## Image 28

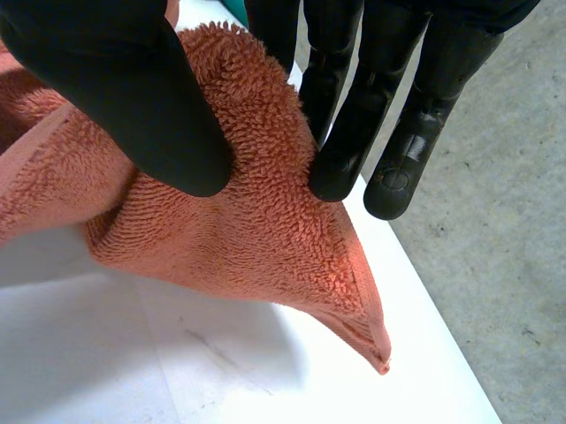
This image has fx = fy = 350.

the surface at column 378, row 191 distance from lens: 5 in
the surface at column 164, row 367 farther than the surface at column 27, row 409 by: 2 in
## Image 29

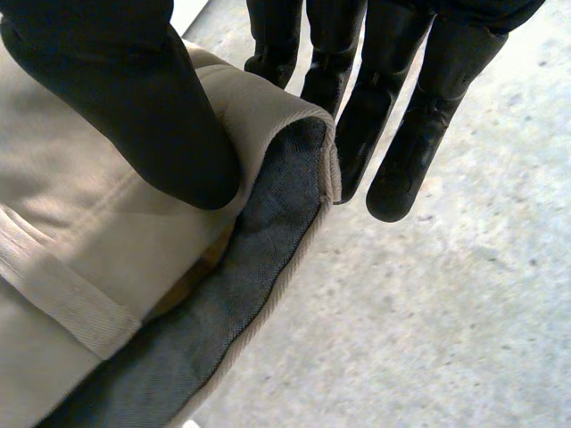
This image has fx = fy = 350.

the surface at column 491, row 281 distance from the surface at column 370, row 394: 11 in
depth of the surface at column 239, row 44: 34 in
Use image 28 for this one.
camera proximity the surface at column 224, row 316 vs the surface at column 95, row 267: The surface at column 95, row 267
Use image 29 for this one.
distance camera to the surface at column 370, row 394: 24 in
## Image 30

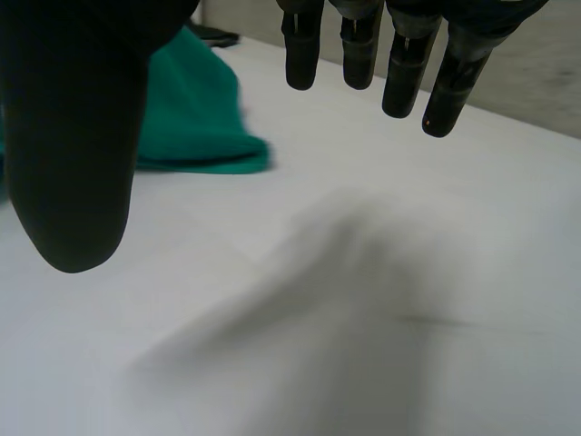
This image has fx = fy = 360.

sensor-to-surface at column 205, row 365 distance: 6 in
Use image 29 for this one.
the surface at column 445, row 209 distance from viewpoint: 26 in
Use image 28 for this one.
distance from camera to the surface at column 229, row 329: 9 in
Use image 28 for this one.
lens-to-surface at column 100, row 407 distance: 6 in
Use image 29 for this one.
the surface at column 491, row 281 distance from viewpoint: 24 in
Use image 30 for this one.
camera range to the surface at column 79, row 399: 5 in
